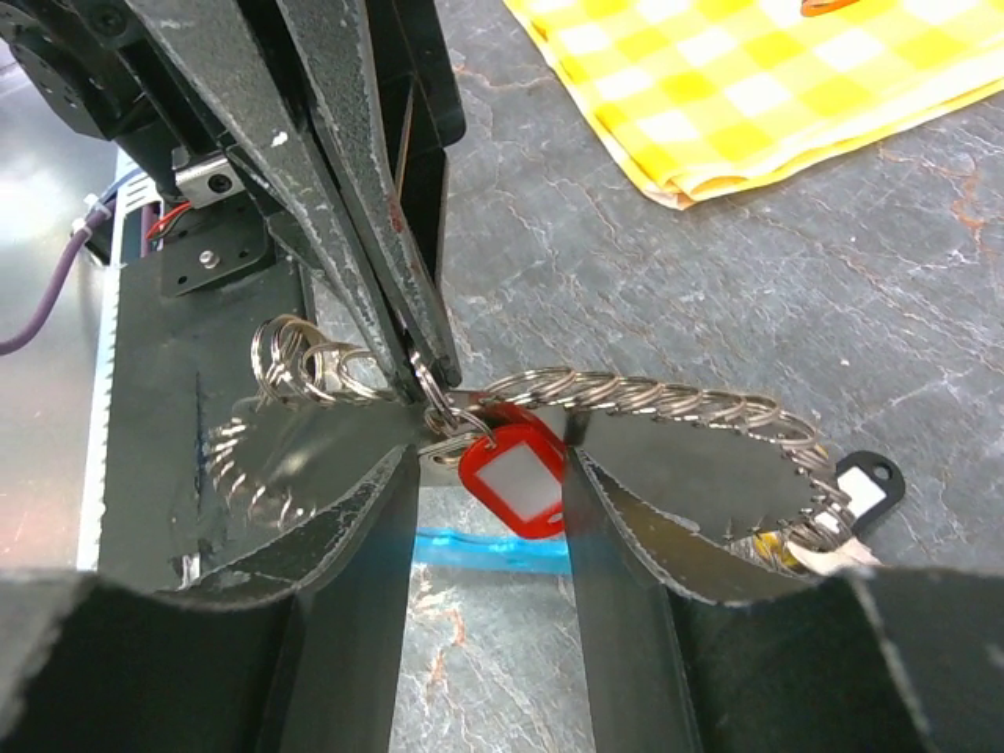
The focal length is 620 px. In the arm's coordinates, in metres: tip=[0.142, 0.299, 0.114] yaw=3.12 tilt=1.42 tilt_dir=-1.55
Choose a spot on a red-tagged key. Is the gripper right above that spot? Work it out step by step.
Red-tagged key: pixel (513, 474)
Where the gripper would land: (491, 463)
Gap right in the picture ≈ 0.005 m
Gap up in the picture ≈ -0.002 m
Picture right, in the arm's axes = (cos(yaw), sin(yaw)) = (cos(3.12), sin(3.12)) = (-1.000, 0.022)
Picture up, in the arm's axes = (-sin(yaw), cos(yaw)) = (-0.022, -1.000)
Move = gap right × picture right + gap up × picture up = 0.005 × (-1.000, 0.022) + (-0.002) × (-0.022, -1.000) = (-0.005, 0.002) m
Target = tip + move = (0.142, 0.299) + (-0.005, 0.002) = (0.137, 0.301) m
Length of the move = √((-0.005)² + 0.002²) = 0.005 m
Lined up (within 0.02 m)? 0.005 < 0.02, so yes
